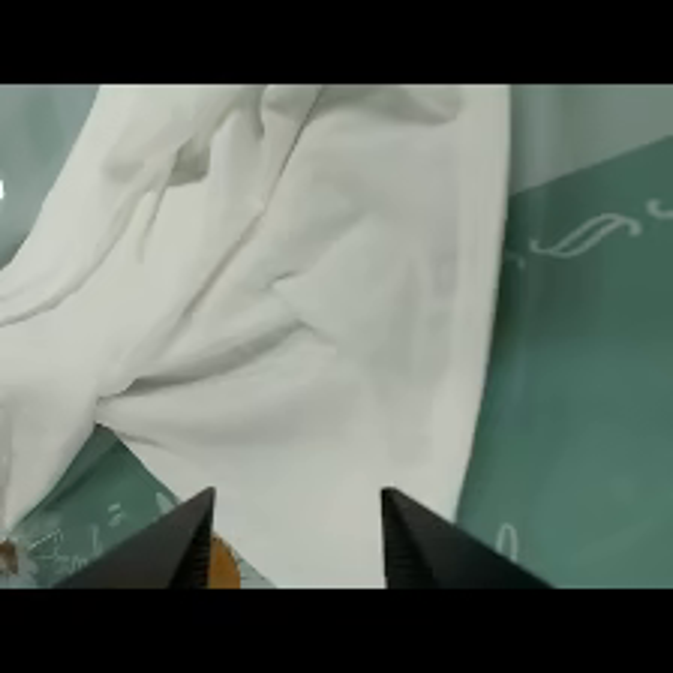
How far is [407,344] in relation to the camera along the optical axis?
0.844 ft

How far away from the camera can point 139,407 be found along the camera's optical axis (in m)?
0.40

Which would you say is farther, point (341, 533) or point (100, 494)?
point (100, 494)

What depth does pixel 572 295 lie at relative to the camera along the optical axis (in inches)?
8.19

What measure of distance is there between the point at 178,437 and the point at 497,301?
210mm

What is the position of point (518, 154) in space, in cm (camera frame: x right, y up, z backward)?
(6.9, 6.8, -21.1)

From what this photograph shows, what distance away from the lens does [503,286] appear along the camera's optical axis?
0.734 ft

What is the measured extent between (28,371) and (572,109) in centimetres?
39.6

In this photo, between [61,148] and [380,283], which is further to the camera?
[61,148]

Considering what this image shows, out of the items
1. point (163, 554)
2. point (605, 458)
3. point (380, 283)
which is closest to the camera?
point (163, 554)

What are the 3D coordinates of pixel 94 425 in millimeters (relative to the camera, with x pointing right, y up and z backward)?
(-127, -32, -443)

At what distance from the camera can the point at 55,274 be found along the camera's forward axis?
16.87 inches

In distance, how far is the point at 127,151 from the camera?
1.175ft

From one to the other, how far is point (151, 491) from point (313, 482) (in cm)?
13.8

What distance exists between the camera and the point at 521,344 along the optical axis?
0.733ft

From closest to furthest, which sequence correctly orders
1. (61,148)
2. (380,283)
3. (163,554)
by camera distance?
(163,554)
(380,283)
(61,148)

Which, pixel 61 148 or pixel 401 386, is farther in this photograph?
pixel 61 148

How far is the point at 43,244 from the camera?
42.9 centimetres

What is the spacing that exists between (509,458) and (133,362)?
0.23m

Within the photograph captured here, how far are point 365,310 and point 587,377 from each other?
89mm

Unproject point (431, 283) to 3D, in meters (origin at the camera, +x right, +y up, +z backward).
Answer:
(0.049, 0.032, -0.244)

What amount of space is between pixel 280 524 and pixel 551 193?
0.20m

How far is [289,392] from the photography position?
1.019 feet
